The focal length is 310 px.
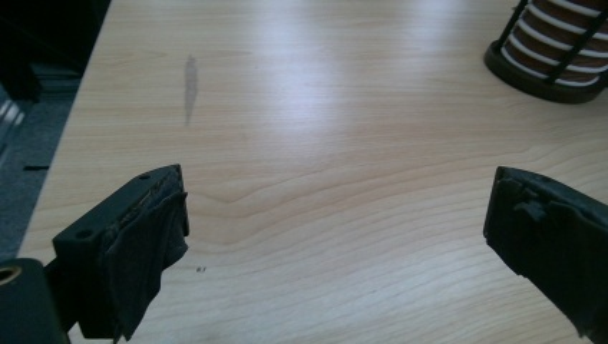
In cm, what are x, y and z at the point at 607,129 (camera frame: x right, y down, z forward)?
(25.5, -3.6, 26.1)

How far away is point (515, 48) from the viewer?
290 millimetres

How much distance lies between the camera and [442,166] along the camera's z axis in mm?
206

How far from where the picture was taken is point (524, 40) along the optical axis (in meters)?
0.28

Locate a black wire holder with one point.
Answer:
(545, 76)

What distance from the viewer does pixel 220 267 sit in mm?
144

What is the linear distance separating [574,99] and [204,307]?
344 millimetres

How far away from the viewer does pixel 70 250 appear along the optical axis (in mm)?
58

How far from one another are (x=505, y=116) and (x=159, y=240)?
10.96 inches

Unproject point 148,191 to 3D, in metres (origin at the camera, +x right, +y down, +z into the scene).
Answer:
(-0.038, 0.005, 0.075)

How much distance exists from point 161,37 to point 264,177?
0.19 metres

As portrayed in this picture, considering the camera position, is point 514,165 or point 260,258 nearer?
point 260,258

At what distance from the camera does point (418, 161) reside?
0.681 ft

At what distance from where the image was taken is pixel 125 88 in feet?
0.74

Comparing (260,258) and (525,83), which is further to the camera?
(525,83)

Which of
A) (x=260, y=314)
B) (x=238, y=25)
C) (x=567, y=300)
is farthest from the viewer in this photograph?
(x=238, y=25)

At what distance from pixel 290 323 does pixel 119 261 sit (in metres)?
0.09

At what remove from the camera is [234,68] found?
0.849 feet
